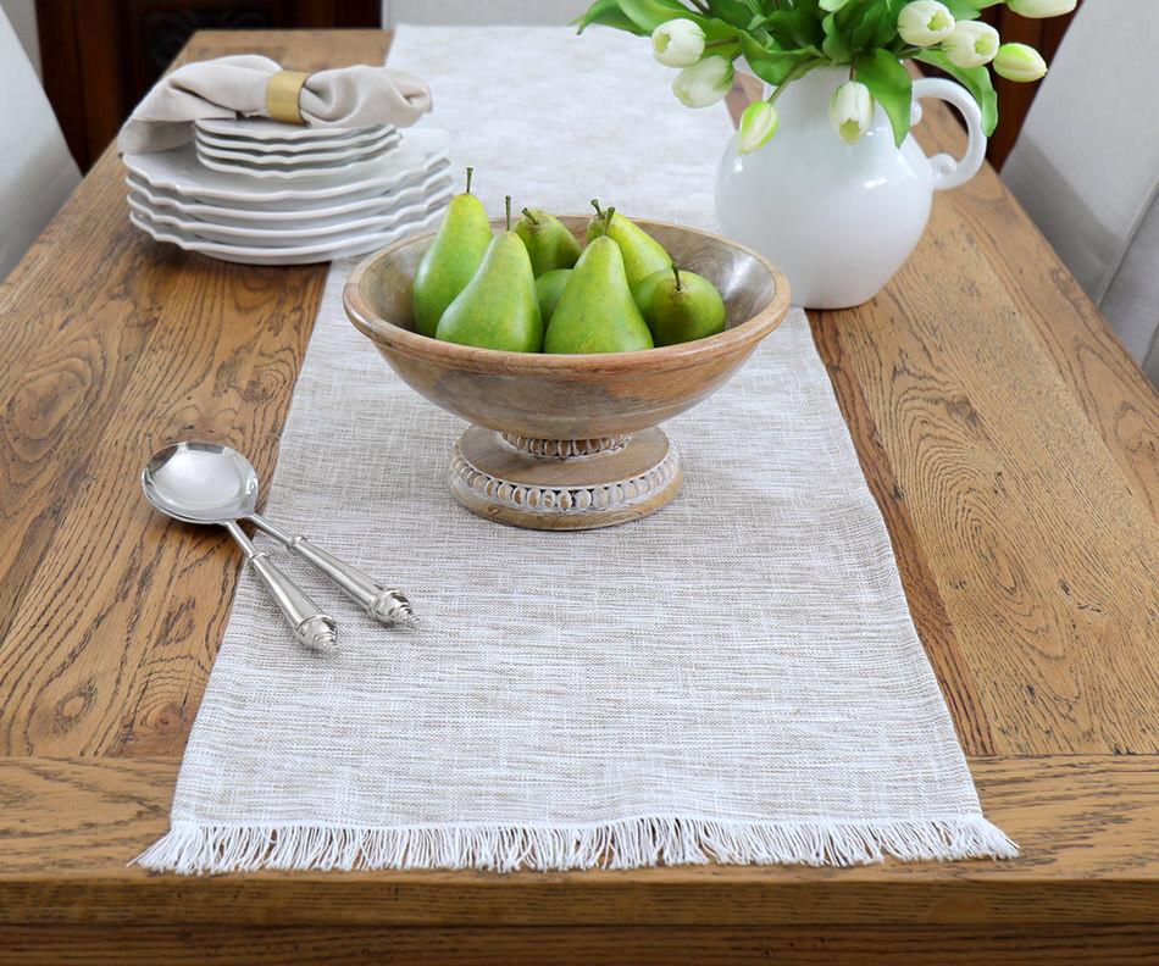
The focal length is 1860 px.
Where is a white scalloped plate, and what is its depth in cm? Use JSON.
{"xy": [275, 192], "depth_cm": 143.7}
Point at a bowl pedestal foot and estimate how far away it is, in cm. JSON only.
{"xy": [563, 477], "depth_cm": 111.9}
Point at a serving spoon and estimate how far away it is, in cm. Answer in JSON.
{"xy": [233, 503], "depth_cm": 111.9}
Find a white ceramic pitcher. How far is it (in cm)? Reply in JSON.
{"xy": [838, 192], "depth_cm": 136.6}
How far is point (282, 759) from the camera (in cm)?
93.9
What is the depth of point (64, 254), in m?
1.493
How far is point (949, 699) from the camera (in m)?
0.992
